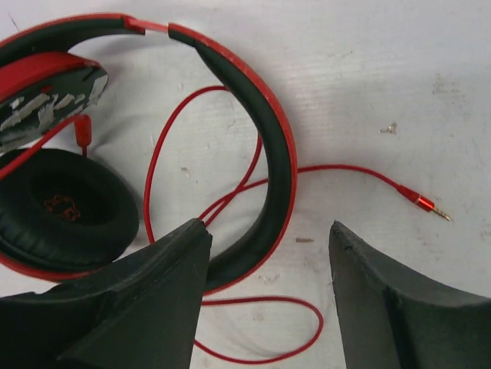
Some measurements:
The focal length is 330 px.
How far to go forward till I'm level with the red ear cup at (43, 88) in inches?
2.5
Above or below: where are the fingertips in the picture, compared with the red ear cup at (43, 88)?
below
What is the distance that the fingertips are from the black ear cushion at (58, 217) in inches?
5.0
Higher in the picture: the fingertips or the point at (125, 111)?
the point at (125, 111)
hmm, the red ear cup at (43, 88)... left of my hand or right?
left
